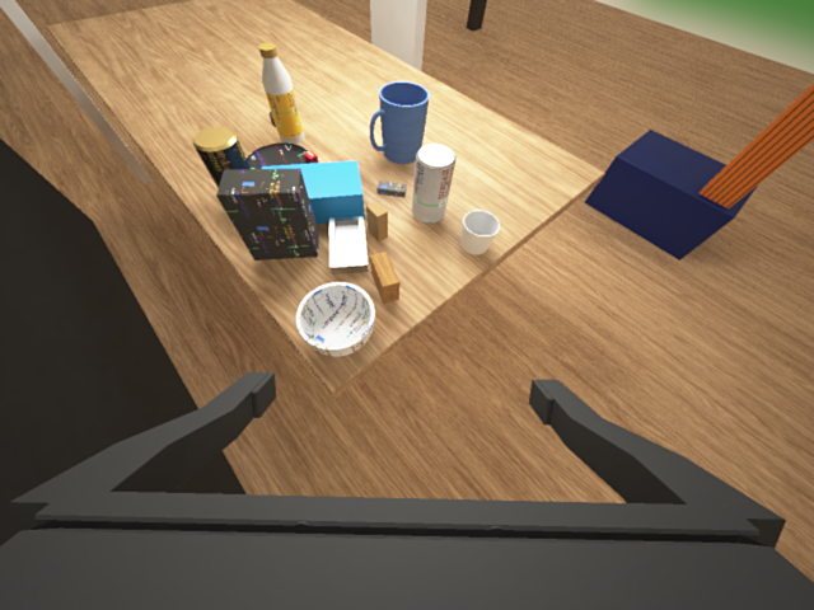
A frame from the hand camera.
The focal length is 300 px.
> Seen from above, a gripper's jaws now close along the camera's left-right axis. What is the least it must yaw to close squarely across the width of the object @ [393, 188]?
Approx. 87 degrees
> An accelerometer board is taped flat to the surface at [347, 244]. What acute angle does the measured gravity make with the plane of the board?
Approx. 90 degrees
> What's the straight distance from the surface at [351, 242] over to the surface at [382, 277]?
Approx. 127 mm
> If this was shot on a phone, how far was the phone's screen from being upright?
Approx. 59 degrees
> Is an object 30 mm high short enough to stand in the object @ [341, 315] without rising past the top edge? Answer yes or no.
Yes
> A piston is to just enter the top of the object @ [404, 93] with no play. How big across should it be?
Approx. 91 mm
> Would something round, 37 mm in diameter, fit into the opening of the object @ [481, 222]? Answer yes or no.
Yes
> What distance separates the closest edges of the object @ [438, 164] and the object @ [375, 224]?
Approx. 70 mm
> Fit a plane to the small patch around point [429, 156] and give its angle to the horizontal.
Approx. 1 degree
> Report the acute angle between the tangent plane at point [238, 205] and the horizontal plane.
Approx. 90 degrees
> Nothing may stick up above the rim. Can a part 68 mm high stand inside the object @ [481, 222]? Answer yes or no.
No
